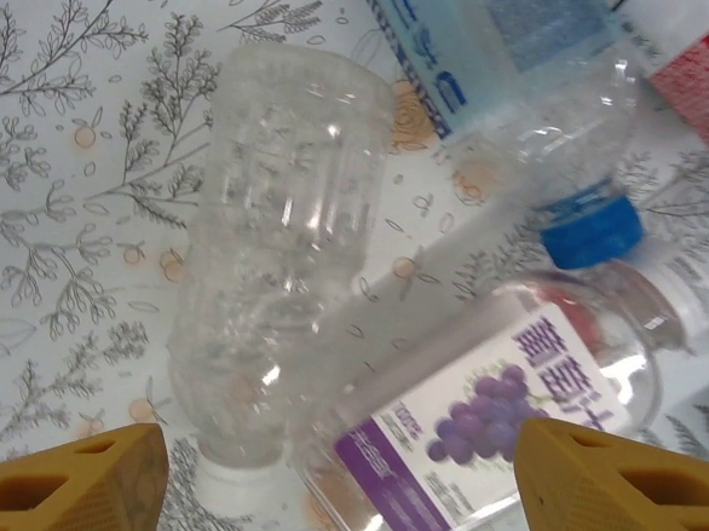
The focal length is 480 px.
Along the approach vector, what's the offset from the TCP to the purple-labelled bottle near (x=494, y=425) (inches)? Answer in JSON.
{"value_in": 2.3}
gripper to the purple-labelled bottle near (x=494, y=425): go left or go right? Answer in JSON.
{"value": "right"}
